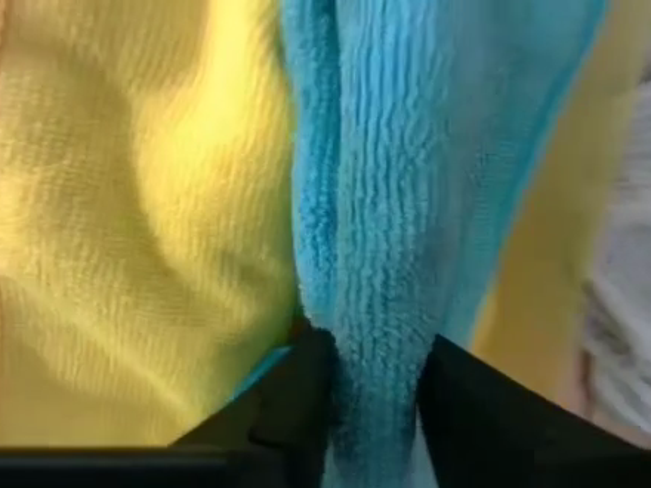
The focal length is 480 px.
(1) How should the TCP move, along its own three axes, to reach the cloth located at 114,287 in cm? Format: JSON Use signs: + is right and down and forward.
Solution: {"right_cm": -6.2, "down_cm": -1.4, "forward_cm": 0.6}
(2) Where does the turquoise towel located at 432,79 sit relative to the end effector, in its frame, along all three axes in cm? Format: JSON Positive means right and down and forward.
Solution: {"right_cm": 0.6, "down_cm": -5.8, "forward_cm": -0.9}
